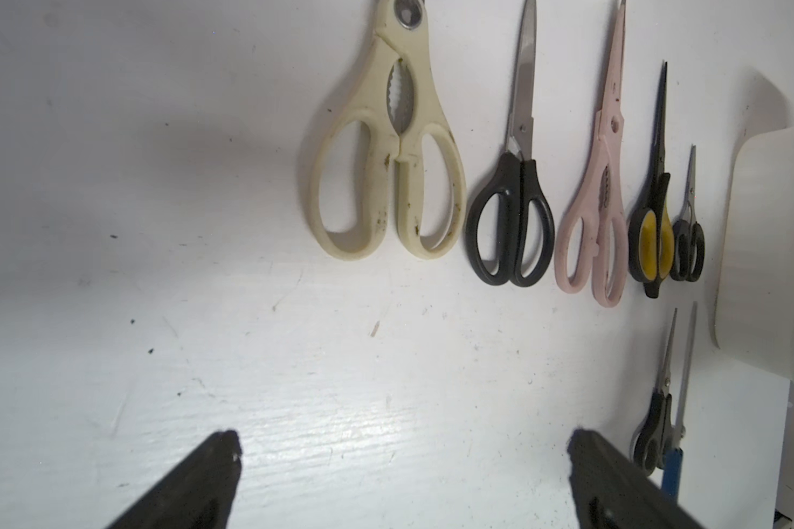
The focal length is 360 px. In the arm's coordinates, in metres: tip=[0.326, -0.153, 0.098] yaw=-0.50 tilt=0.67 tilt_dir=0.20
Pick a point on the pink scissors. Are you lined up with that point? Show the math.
Pink scissors: pixel (596, 208)
Going straight down, the gripper lands at: (310, 348)
Offset right in the picture ~ 0.202 m
Offset up in the picture ~ 0.062 m
Picture right, in the arm's axes = (cos(yaw), sin(yaw)) = (cos(-0.50), sin(-0.50)) = (0.878, -0.479)
Picture up, in the arm's axes = (-sin(yaw), cos(yaw)) = (0.479, 0.878)
Move = offset right * picture right + offset up * picture up = 0.202 * (0.878, -0.479) + 0.062 * (0.479, 0.878) = (0.207, -0.042) m
Goal = tip + move = (0.326, -0.153) + (0.207, -0.042) = (0.533, -0.195) m
Length of the move = sqrt(0.207**2 + (-0.042)**2) = 0.211 m
Lined up (within 0.02 m)? 0.211 >= 0.02, so no
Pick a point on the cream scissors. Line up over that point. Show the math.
Cream scissors: pixel (399, 35)
Going straight down, the gripper lands at: (310, 348)
Offset right in the picture ~ 0.040 m
Offset up in the picture ~ 0.136 m
Picture right, in the arm's axes = (cos(yaw), sin(yaw)) = (cos(-0.50), sin(-0.50)) = (0.878, -0.479)
Picture up, in the arm's axes = (-sin(yaw), cos(yaw)) = (0.479, 0.878)
Move = offset right * picture right + offset up * picture up = 0.040 * (0.878, -0.479) + 0.136 * (0.479, 0.878) = (0.100, 0.100) m
Goal = tip + move = (0.326, -0.153) + (0.100, 0.100) = (0.426, -0.053) m
Length of the move = sqrt(0.100**2 + 0.100**2) = 0.141 m
Lined up before the move (within 0.02 m)? 0.141 >= 0.02, so no
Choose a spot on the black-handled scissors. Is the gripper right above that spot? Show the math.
Black-handled scissors: pixel (690, 241)
Going straight down, the gripper lands at: (310, 348)
Offset right in the picture ~ 0.350 m
Offset up in the picture ~ 0.035 m
Picture right, in the arm's axes = (cos(yaw), sin(yaw)) = (cos(-0.50), sin(-0.50)) = (0.878, -0.479)
Picture up, in the arm's axes = (-sin(yaw), cos(yaw)) = (0.479, 0.878)
Move = offset right * picture right + offset up * picture up = 0.350 * (0.878, -0.479) + 0.035 * (0.479, 0.878) = (0.324, -0.137) m
Goal = tip + move = (0.326, -0.153) + (0.324, -0.137) = (0.650, -0.290) m
Length of the move = sqrt(0.324**2 + (-0.137)**2) = 0.352 m
Lined up (within 0.02 m)? 0.352 >= 0.02, so no
